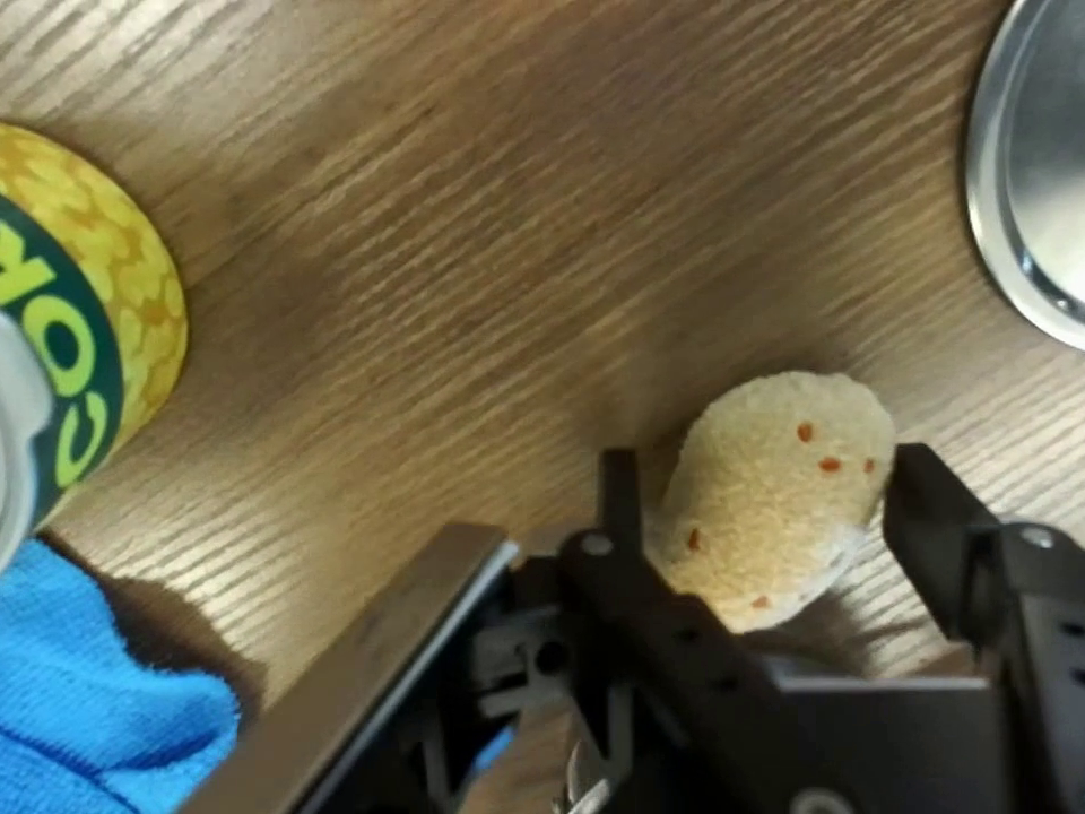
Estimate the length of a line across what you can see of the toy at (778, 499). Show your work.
Real size ≈ 3.7 cm
Edges: (678, 463), (867, 531)
Size in pixels = √((867 - 678)² + (531 - 463)²) = 201 px
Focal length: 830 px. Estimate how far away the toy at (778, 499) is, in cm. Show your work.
Depth = focal length · real size / size in pixels = 830 · 3.7 / 201 = 15.3 cm
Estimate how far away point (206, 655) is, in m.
0.19
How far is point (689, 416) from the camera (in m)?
0.18
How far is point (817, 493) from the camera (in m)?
0.15
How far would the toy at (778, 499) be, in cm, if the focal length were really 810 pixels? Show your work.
Depth = focal length · real size / size in pixels = 810 · 3.7 / 201 = 14.9 cm
